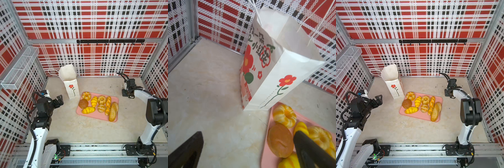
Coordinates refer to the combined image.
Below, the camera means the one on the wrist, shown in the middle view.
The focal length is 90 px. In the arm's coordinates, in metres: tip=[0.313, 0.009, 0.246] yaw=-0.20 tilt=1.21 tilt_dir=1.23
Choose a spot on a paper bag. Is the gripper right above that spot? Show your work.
Paper bag: at (280, 65)
Spot straight below the gripper: (219, 158)
Gap right in the image ≈ 0.068 m
Gap up in the image ≈ 0.125 m
Image right, in the arm's axes = (cos(yaw), sin(yaw)) = (cos(-0.20), sin(-0.20)) = (0.980, -0.199)
Image up, in the arm's axes = (-sin(yaw), cos(yaw)) = (0.199, 0.980)
Move = gap right × image right + gap up × image up = 0.068 × (0.980, -0.199) + 0.125 × (0.199, 0.980) = (0.092, 0.109) m
Target = tip + move = (0.313, 0.009) + (0.092, 0.109) = (0.405, 0.118) m
Length of the move = √(0.092² + 0.109²) = 0.143 m
Lined up (within 0.02 m)? 0.143 ≥ 0.02, so no
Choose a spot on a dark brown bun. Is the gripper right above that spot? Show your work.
Dark brown bun: at (280, 141)
Spot straight below the gripper: (219, 158)
Gap right in the image ≈ 0.178 m
Gap up in the image ≈ 0.041 m
Image right, in the arm's axes = (cos(yaw), sin(yaw)) = (cos(-0.20), sin(-0.20)) = (0.980, -0.199)
Image up, in the arm's axes = (-sin(yaw), cos(yaw)) = (0.199, 0.980)
Move = gap right × image right + gap up × image up = 0.178 × (0.980, -0.199) + 0.041 × (0.199, 0.980) = (0.183, 0.005) m
Target = tip + move = (0.313, 0.009) + (0.183, 0.005) = (0.496, 0.014) m
Length of the move = √(0.183² + 0.005²) = 0.183 m
Lined up (within 0.02 m)? 0.183 ≥ 0.02, so no
